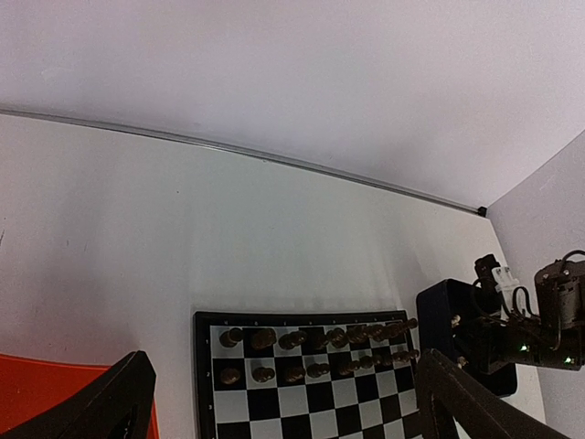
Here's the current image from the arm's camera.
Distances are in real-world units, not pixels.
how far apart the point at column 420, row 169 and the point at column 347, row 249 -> 263 millimetres
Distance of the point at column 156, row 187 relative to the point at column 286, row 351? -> 242 millimetres
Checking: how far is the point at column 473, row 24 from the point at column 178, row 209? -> 450 millimetres
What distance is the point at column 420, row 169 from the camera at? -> 568 millimetres
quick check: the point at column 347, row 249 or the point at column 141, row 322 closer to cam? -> the point at column 141, row 322
